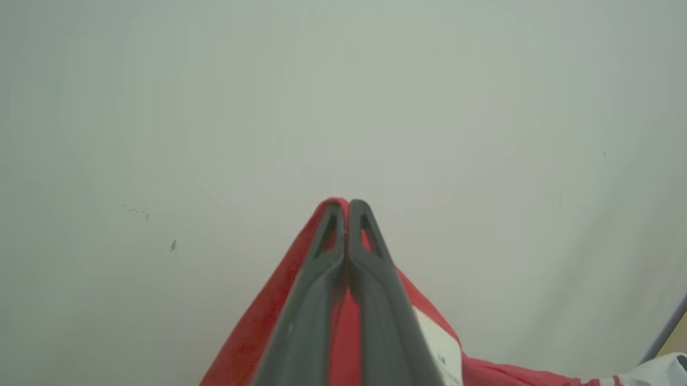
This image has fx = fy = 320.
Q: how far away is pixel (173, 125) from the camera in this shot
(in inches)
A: about 9.3 inches
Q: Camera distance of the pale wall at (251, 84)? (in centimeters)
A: about 25.1 centimeters
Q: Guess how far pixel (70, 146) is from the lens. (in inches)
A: about 8.2 inches
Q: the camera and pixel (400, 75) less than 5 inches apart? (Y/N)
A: N
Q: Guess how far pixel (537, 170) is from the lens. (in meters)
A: about 0.392 meters
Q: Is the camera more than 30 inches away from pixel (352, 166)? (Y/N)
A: N
